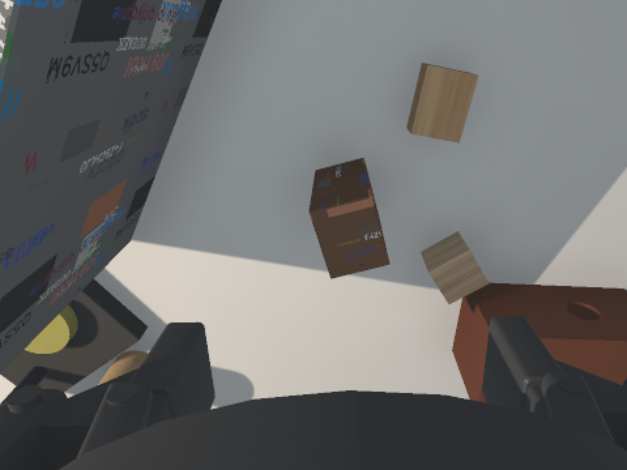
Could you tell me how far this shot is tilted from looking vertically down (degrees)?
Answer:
roughly 25 degrees
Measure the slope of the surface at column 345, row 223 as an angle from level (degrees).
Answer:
roughly 0 degrees
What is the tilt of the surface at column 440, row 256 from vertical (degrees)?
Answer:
roughly 1 degree
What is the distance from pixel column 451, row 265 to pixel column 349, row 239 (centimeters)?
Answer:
roughly 8.8 centimetres
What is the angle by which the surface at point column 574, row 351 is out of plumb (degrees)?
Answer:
roughly 90 degrees
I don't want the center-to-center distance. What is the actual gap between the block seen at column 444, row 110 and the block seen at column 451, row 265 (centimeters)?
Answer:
roughly 6.5 centimetres
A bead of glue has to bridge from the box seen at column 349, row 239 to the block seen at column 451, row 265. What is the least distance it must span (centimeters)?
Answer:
roughly 4.2 centimetres
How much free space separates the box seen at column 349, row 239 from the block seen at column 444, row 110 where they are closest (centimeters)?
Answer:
roughly 3.2 centimetres
